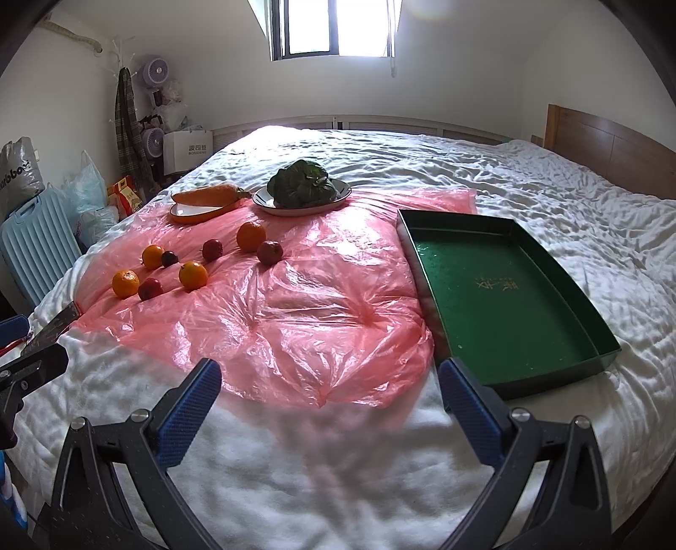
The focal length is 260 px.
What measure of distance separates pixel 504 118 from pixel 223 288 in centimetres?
239.8

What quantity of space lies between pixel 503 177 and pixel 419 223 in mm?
574

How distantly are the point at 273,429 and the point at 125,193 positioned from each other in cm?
190.0

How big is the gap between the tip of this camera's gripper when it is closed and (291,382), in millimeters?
61

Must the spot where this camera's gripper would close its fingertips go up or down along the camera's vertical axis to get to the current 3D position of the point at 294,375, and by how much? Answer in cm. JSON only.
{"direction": "down", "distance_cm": 2.9}

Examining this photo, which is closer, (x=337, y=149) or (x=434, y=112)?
(x=337, y=149)

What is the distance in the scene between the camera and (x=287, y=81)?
60.91 inches

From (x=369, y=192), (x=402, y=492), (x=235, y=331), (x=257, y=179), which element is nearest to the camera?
(x=402, y=492)

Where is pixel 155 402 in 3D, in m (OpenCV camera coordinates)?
(-0.135, 0.091, 0.151)

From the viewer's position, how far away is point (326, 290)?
26.7 cm

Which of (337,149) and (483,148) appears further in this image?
(483,148)

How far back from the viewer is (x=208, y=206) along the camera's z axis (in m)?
0.488

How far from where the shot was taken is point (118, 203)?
1.223 meters

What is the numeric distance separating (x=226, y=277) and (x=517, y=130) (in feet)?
8.086

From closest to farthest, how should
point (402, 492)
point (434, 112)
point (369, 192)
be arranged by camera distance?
point (402, 492), point (369, 192), point (434, 112)

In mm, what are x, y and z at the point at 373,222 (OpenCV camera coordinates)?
(65, -92, 381)

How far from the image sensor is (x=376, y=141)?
1.021 m

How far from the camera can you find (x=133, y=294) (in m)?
0.288

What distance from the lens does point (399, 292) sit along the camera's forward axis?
0.853ft

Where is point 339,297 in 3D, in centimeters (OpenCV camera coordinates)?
(0.9, 1.3, 25.9)

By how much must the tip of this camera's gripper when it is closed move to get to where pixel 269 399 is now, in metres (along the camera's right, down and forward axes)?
(-0.043, 0.043, 0.035)

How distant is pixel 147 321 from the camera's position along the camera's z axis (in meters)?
0.225

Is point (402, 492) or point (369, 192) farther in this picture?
point (369, 192)

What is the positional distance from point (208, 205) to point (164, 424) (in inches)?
20.30

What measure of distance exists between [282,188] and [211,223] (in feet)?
0.463

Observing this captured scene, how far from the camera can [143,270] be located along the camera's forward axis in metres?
0.337

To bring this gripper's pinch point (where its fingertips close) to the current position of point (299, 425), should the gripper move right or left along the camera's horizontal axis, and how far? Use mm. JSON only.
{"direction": "left", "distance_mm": 22}
